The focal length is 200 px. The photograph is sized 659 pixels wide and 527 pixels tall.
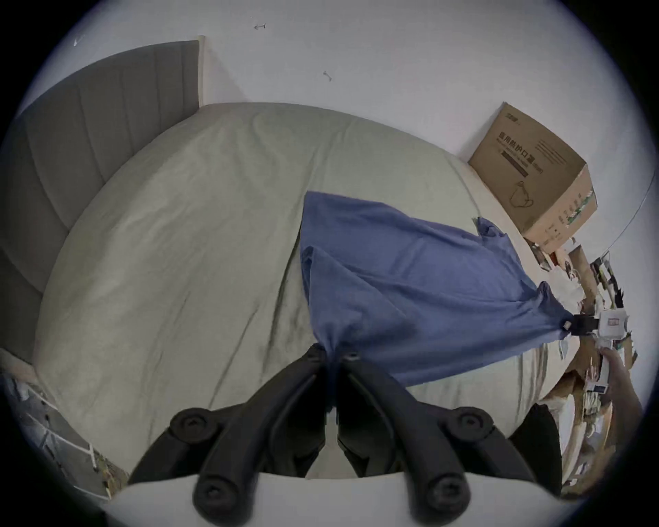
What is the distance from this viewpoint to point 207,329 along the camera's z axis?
180 millimetres

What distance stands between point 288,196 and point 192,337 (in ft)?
0.839

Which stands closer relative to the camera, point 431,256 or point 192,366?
point 192,366

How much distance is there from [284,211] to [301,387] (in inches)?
10.56

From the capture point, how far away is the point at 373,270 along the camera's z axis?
0.258 m

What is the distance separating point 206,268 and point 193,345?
0.316 ft

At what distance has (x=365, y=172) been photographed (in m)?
0.418

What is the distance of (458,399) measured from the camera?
0.623ft

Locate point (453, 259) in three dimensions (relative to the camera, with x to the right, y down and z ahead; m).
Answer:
(0.229, -0.008, 0.314)

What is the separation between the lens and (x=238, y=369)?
0.168 metres

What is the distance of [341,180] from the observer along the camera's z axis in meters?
0.375

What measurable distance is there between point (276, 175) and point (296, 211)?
0.109m

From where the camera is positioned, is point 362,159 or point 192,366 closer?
point 192,366

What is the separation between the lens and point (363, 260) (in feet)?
0.876

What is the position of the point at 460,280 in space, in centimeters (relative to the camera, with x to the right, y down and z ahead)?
(22.5, 2.7, 28.9)

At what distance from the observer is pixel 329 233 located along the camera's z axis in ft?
0.939

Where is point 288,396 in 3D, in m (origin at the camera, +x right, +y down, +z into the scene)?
(-0.016, 0.050, 0.062)

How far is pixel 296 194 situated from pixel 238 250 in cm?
14.7

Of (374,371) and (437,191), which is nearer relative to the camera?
(374,371)

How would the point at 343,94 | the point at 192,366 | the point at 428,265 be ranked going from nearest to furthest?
the point at 192,366 < the point at 428,265 < the point at 343,94

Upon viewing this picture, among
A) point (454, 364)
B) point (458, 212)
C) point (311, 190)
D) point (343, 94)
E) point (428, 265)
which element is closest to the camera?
point (454, 364)

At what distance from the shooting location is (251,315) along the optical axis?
20.1cm

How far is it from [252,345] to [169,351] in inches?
4.00
